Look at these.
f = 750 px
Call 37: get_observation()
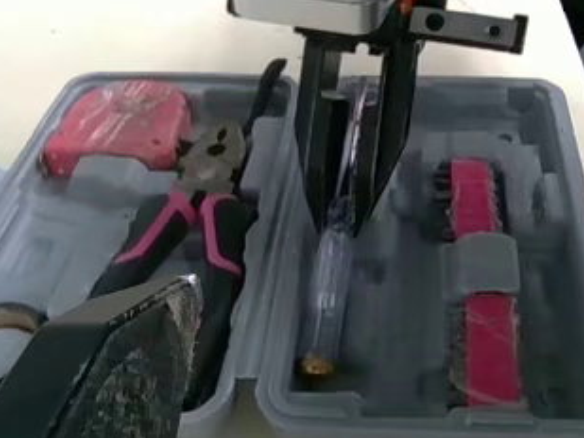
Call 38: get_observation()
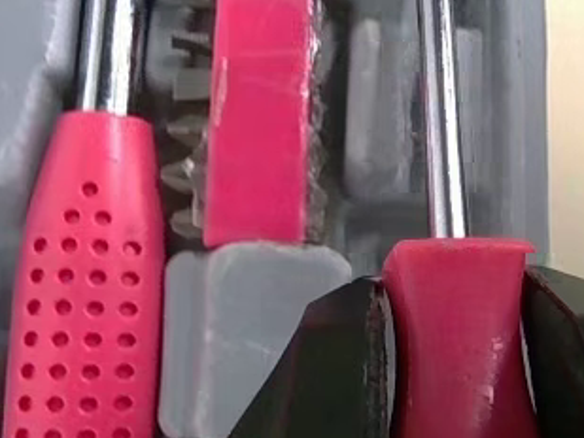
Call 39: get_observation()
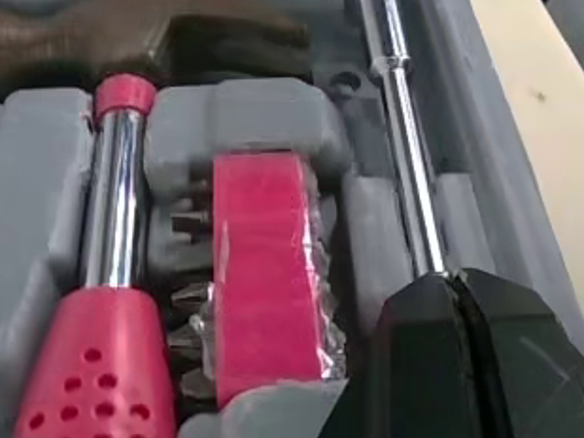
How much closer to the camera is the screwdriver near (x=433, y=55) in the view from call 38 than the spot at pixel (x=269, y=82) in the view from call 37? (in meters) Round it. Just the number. 0.24
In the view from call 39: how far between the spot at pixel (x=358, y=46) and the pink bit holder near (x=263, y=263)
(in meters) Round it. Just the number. 0.07
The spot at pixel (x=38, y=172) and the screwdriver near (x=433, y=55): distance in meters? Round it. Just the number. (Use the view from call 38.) 0.06
